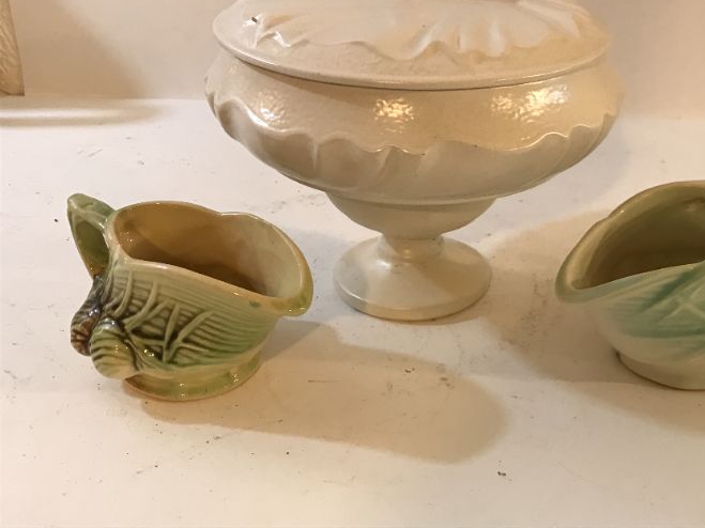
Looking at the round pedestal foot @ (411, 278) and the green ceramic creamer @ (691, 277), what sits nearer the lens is the green ceramic creamer.
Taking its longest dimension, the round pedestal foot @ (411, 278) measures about 0.090m.
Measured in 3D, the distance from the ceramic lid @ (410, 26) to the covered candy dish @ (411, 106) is 0.042m.
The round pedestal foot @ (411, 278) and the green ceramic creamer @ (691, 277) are 0.183m apart.
